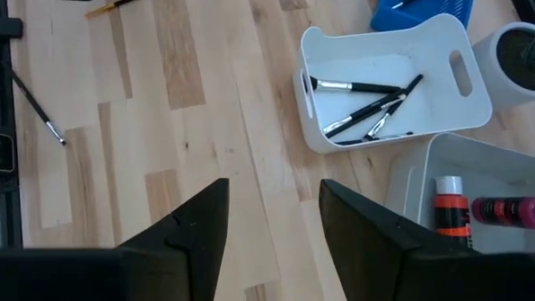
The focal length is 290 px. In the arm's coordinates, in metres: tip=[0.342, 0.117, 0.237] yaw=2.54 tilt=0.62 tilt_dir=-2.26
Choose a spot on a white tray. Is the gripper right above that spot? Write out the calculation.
White tray: pixel (378, 57)
Going straight down, the gripper lands at: (244, 209)
Gap right in the image ≈ 0.185 m
Gap up in the image ≈ 0.206 m
Image right, in the arm's axes = (cos(yaw), sin(yaw)) = (cos(2.54), sin(2.54)) = (-0.824, 0.566)
Image up, in the arm's axes = (-sin(yaw), cos(yaw)) = (-0.566, -0.824)
Move = gap right * image right + gap up * image up = 0.185 * (-0.824, 0.566) + 0.206 * (-0.566, -0.824) = (-0.269, -0.065) m
Goal = tip + move = (0.342, 0.117) + (-0.269, -0.065) = (0.073, 0.052) m
Distance to move = sqrt((-0.269)^2 + (-0.065)^2) = 0.277 m
Lined up (within 0.02 m)? 0.277 >= 0.02, so no
